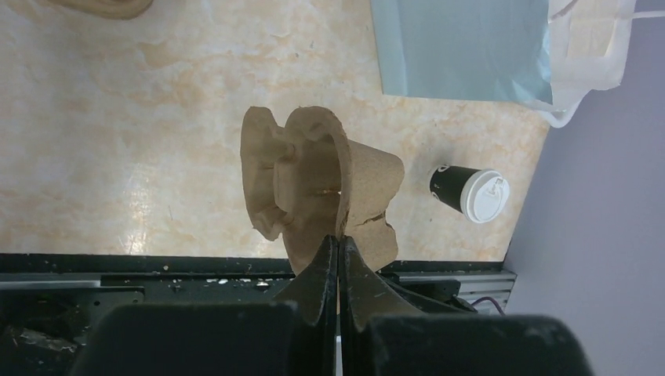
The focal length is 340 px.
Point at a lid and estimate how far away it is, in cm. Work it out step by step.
Position in the image: (485, 192)
Endpoints: (469, 220), (498, 172)
Apparent span = √((498 − 469)² + (220 − 172)²) = 56 px
True span ≈ 8.7 cm
Depth = focal length × true span ÷ apparent span = 340 × 8.7 ÷ 56 = 52.8 cm
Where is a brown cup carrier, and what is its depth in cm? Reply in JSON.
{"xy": [321, 182], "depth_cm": 17.9}
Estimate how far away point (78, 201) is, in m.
0.378
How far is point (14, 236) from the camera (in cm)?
35.9
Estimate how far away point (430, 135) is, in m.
0.599
